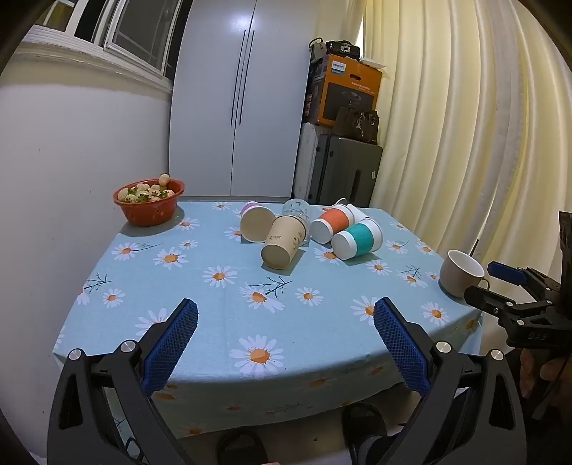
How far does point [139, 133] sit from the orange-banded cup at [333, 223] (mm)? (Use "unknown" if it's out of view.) 1127
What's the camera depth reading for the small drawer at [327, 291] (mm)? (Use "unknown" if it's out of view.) unknown
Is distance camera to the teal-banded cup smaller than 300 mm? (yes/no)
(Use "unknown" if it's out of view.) no
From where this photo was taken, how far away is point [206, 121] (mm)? 1371
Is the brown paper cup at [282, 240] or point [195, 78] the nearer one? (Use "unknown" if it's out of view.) brown paper cup at [282, 240]
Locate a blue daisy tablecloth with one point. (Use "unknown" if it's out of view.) [222, 322]
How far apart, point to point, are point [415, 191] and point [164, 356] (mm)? 1309
